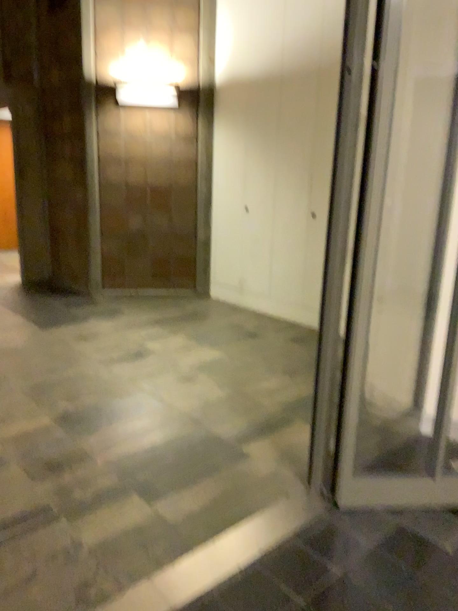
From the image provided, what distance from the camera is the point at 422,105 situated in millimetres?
2543

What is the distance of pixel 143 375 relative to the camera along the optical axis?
3.42 meters

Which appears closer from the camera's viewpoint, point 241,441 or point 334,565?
point 334,565

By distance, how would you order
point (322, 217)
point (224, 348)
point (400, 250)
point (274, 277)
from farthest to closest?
point (274, 277) → point (322, 217) → point (224, 348) → point (400, 250)

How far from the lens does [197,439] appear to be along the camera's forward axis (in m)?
2.62

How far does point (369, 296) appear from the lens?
76.3 inches

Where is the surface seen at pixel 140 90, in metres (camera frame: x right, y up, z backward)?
(-0.83, 1.98, -4.82)

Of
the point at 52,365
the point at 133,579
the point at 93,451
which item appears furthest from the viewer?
the point at 52,365

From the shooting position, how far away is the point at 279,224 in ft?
15.8

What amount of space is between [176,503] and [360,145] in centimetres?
159

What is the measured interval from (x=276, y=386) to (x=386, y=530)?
1.40 metres

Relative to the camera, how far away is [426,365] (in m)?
2.05

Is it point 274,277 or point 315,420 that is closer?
point 315,420

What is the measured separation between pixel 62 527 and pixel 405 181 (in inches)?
87.1

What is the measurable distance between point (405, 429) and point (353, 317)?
1007 millimetres

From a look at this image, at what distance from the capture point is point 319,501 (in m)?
2.15

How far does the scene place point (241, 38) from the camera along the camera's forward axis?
4.84 m

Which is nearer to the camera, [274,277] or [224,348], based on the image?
[224,348]

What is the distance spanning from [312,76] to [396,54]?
1.78 meters

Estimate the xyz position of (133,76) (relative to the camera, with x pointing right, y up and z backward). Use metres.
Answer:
(-0.89, 2.10, -4.80)

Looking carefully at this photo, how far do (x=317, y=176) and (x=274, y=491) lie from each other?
291 centimetres

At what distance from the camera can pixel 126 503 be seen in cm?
208

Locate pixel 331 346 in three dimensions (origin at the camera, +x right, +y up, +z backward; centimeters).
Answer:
(41, -19, -203)
